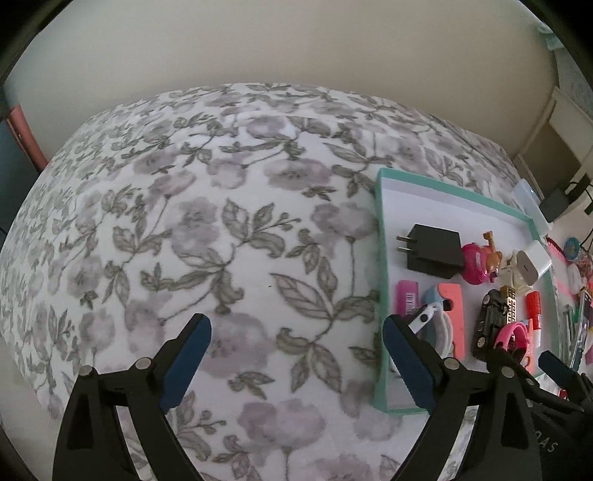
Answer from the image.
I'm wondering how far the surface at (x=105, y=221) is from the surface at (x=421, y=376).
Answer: about 0.349 m
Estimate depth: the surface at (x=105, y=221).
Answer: about 0.221 m
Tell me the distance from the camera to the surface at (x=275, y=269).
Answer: about 0.199 m
